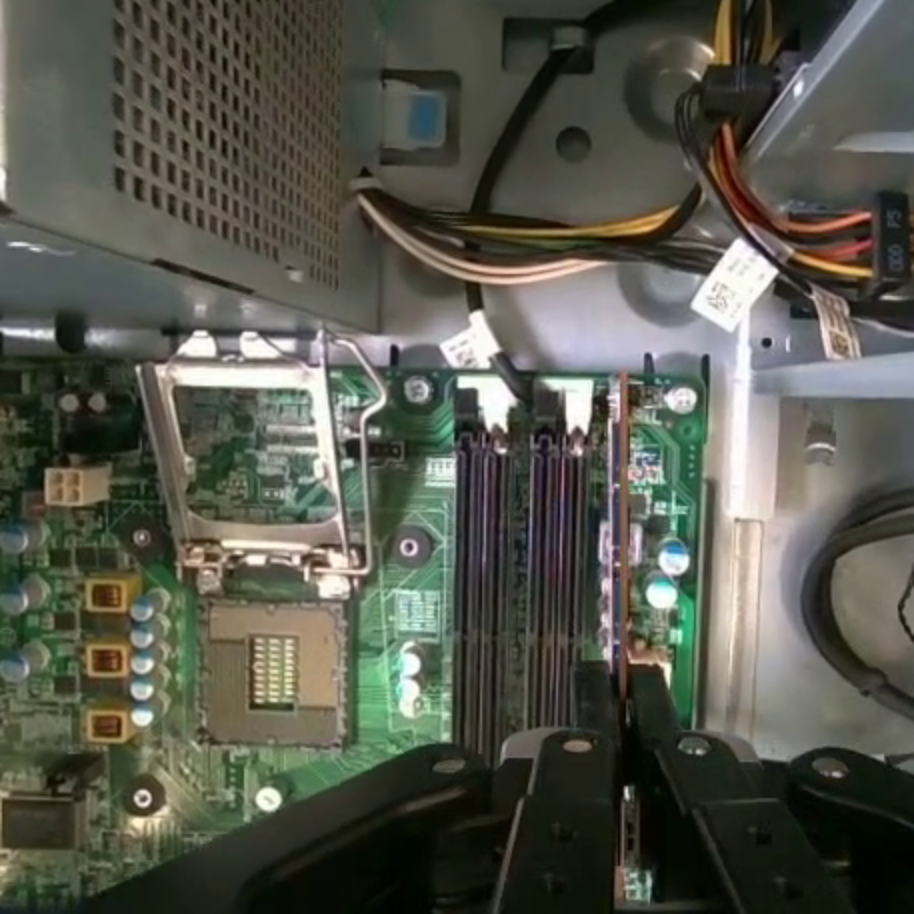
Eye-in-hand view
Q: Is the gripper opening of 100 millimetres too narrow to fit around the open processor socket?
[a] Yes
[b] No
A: b
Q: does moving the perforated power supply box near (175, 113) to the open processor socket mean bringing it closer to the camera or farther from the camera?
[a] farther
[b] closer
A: a
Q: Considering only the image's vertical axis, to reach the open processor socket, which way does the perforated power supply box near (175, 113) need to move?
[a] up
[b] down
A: b
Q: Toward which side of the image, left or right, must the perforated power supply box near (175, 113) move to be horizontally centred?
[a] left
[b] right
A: b
